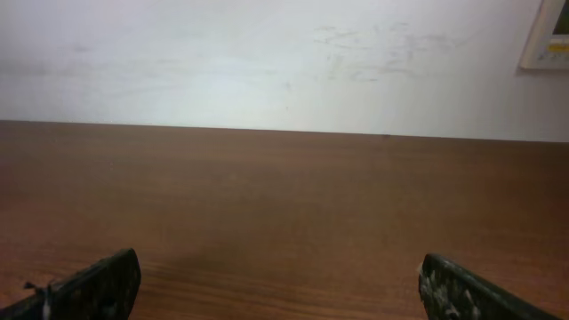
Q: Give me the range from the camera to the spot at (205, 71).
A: approximately 0.601 metres
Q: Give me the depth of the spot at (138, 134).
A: approximately 0.631 metres
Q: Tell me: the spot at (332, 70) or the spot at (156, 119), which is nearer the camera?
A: the spot at (332, 70)
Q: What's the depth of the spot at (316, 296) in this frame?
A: approximately 0.278 metres
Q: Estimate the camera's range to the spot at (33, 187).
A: approximately 0.455 metres
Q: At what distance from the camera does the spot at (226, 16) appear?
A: approximately 0.547 metres
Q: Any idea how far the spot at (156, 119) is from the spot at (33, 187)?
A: approximately 0.275 metres
